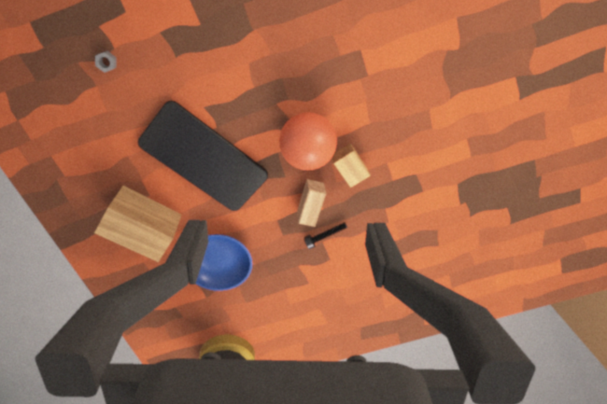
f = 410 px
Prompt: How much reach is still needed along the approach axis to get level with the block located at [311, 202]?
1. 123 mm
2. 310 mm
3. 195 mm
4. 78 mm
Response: 2. 310 mm

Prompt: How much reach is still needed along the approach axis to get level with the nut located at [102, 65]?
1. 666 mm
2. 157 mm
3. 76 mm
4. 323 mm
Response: 4. 323 mm

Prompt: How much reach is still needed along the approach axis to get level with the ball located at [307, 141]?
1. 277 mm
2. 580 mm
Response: 1. 277 mm

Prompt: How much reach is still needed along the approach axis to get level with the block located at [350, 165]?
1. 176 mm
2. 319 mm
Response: 2. 319 mm

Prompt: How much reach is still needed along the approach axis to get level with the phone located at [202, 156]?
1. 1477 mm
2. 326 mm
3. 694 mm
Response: 2. 326 mm

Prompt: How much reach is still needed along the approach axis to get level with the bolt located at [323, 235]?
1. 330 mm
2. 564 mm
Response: 1. 330 mm

